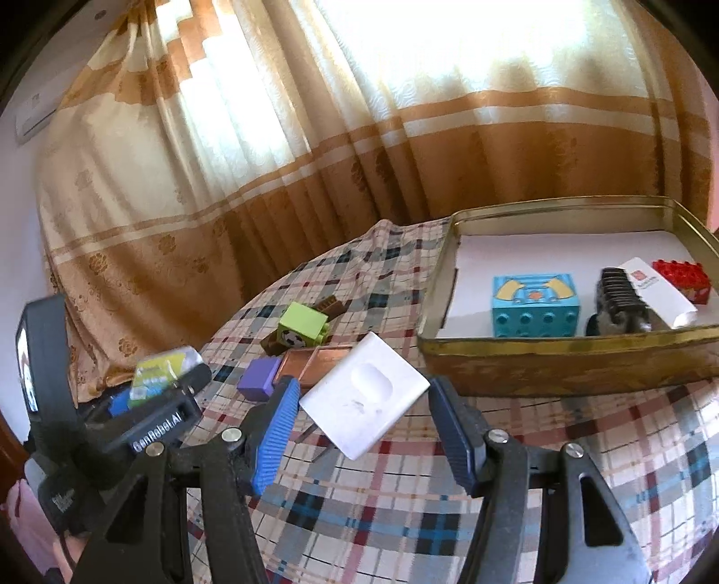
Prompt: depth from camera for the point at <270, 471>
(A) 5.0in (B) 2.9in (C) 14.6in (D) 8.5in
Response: (B) 2.9in

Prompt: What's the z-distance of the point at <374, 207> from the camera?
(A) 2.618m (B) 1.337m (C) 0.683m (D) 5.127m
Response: (C) 0.683m

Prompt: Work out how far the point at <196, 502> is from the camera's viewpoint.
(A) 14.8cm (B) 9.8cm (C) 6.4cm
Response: (A) 14.8cm

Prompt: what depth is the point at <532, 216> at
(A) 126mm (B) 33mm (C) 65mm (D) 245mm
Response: (D) 245mm

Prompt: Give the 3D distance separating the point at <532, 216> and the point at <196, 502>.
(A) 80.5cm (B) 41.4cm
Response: (B) 41.4cm

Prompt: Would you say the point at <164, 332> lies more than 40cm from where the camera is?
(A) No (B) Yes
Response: (B) Yes

